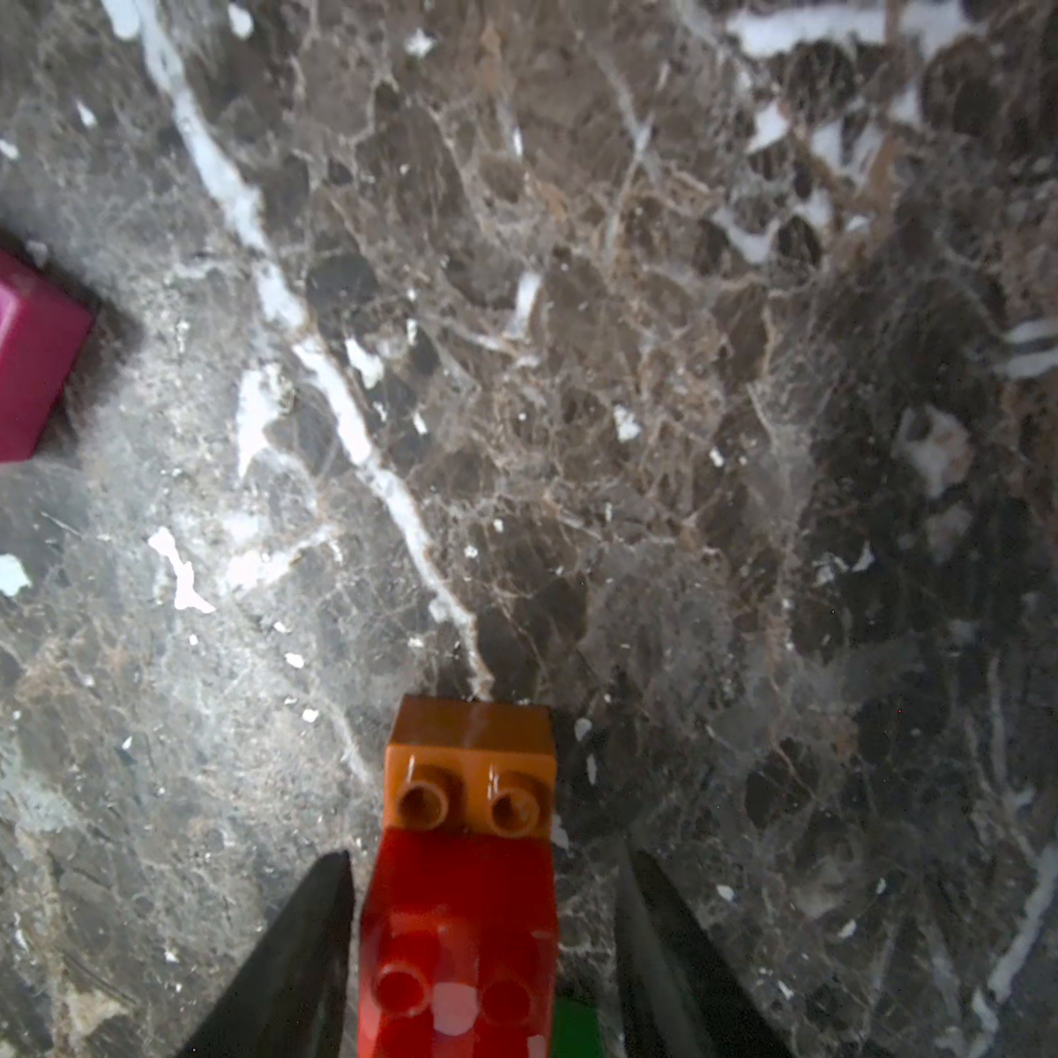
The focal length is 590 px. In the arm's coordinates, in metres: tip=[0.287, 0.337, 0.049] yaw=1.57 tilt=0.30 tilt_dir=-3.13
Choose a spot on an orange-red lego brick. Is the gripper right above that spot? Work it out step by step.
Orange-red lego brick: pixel (472, 755)
Where the gripper would land: (476, 882)
Error right in the image ≈ -0.001 m
Error up in the image ≈ 0.014 m
Image right, in the arm's axes = (cos(yaw), sin(yaw)) = (cos(1.57), sin(1.57)) = (0.001, 1.000)
Image up, in the arm's axes = (-sin(yaw), cos(yaw)) = (-1.000, 0.001)
Move = error right × image right + error up × image up = -0.001 × (0.001, 1.000) + 0.014 × (-1.000, 0.001) = (-0.014, -0.001) m
Goal = tip + move = (0.287, 0.337) + (-0.014, -0.001) = (0.273, 0.336) m
Distance to move = √((-0.014)² + (-0.001)²) = 0.014 m
Lined up (within 0.02 m)? 0.014 < 0.02, so yes
